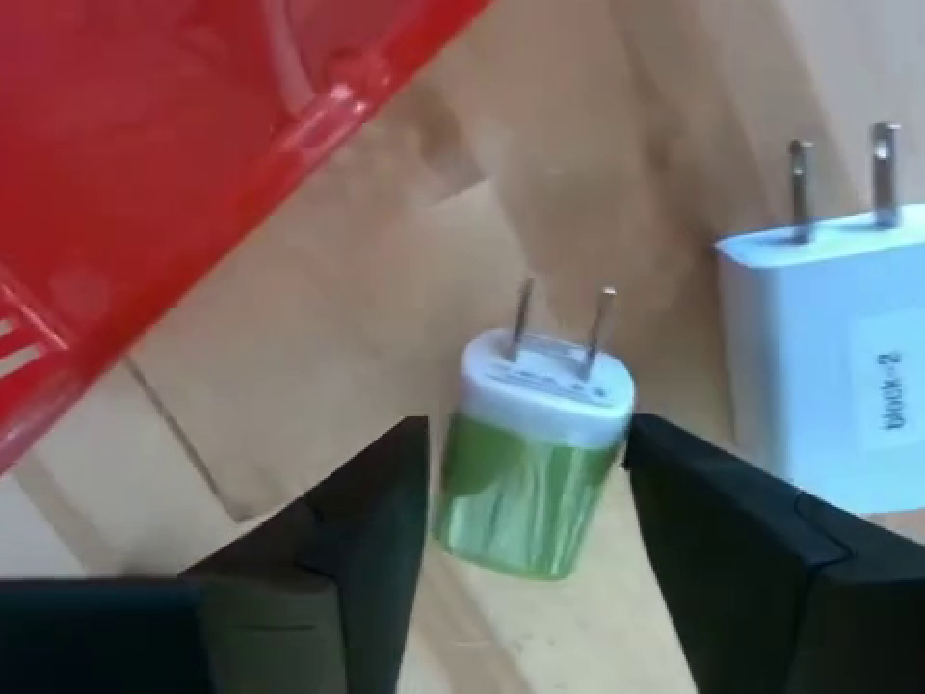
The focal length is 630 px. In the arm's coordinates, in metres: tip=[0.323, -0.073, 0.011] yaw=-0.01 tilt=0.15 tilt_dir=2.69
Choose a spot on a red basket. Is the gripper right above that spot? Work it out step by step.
Red basket: at (97, 128)
Spot straight below the gripper: (544, 453)
Gap right in the picture: about -0.089 m
Gap up in the picture: about 0.054 m
Picture right, in the arm's axes = (cos(yaw), sin(yaw)) = (cos(-0.01), sin(-0.01)) = (1.000, -0.010)
Picture up, in the arm's axes = (-sin(yaw), cos(yaw)) = (0.010, 1.000)
Move = gap right * picture right + gap up * picture up = -0.089 * (1.000, -0.010) + 0.054 * (0.010, 1.000) = (-0.088, 0.055) m
Target = tip + move = (0.323, -0.073) + (-0.088, 0.055) = (0.235, -0.018) m
Distance to move = sqrt((-0.088)^2 + 0.055^2) = 0.104 m
Lined up (within 0.02 m)? 0.104 >= 0.02, so no
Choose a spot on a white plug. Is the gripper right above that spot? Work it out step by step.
White plug: at (864, 292)
Spot straight below the gripper: (544, 453)
Gap right in the picture: about 0.048 m
Gap up in the picture: about 0.029 m
Picture right, in the arm's axes = (cos(yaw), sin(yaw)) = (cos(-0.01), sin(-0.01)) = (1.000, -0.010)
Picture up, in the arm's axes = (-sin(yaw), cos(yaw)) = (0.010, 1.000)
Move = gap right * picture right + gap up * picture up = 0.048 * (1.000, -0.010) + 0.029 * (0.010, 1.000) = (0.048, 0.029) m
Target = tip + move = (0.323, -0.073) + (0.048, 0.029) = (0.371, -0.044) m
Distance to move = sqrt(0.048^2 + 0.029^2) = 0.056 m
Lined up (within 0.02 m)? 0.056 >= 0.02, so no
